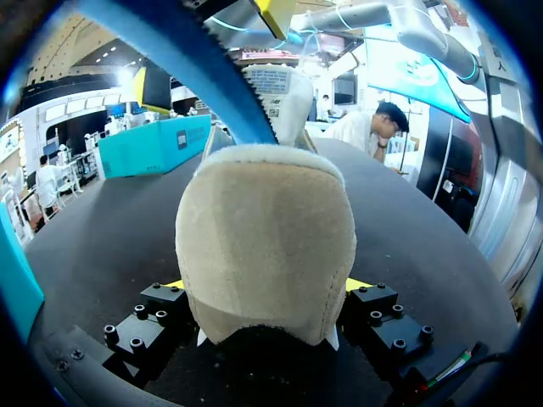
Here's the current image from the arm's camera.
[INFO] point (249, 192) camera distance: 0.05 m
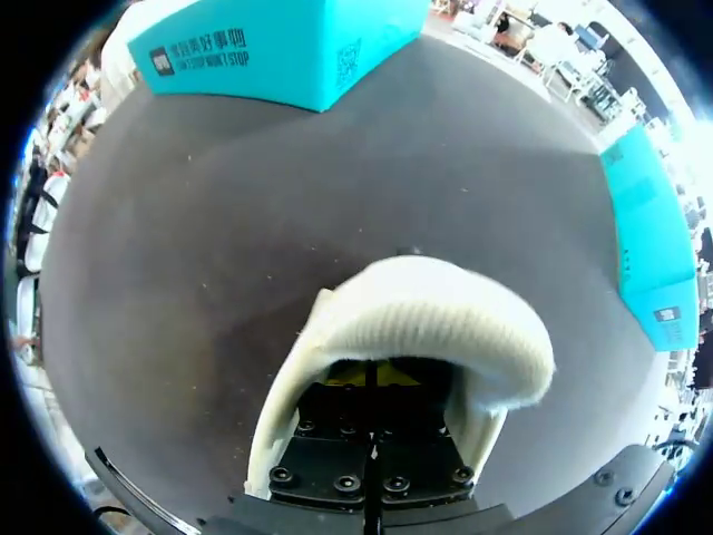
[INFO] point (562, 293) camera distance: 0.17 m
